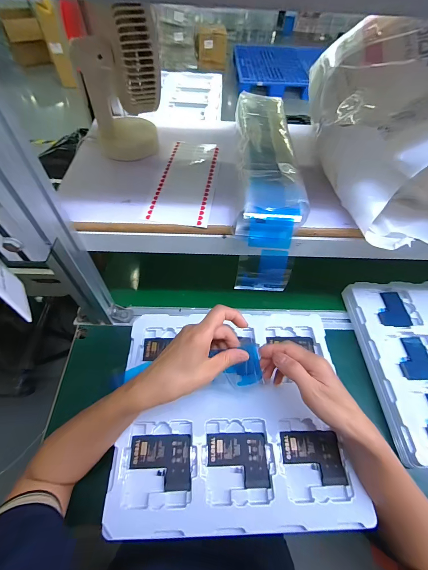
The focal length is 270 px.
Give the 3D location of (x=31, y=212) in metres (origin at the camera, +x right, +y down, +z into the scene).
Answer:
(-0.188, -0.074, 0.275)

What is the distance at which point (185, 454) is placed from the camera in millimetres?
348

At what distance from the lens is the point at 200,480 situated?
0.330m

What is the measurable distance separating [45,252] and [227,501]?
363mm

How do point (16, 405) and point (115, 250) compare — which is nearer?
point (115, 250)

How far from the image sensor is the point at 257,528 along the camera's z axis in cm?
30.6

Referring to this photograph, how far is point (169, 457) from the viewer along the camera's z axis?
1.137 ft

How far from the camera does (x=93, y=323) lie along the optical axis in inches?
20.44

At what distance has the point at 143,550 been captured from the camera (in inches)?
19.23

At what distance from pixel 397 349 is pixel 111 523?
507 mm

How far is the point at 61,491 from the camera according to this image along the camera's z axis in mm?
331

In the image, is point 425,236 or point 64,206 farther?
point 64,206

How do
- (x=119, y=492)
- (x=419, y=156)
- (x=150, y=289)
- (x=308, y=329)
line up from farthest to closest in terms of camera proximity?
(x=150, y=289), (x=308, y=329), (x=119, y=492), (x=419, y=156)

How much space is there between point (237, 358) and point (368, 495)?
0.230m

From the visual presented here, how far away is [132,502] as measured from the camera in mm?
317

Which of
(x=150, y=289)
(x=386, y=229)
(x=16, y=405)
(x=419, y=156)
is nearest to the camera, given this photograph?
(x=419, y=156)

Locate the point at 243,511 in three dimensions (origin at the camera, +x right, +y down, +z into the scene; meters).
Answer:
(0.034, 0.268, 0.315)

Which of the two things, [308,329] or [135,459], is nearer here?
[135,459]

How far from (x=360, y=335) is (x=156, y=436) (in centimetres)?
40.6

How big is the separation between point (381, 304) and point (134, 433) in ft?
1.661

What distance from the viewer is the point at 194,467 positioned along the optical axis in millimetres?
340

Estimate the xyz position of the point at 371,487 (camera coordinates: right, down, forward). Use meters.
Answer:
(0.191, 0.245, 0.323)

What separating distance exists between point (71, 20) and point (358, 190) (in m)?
0.480
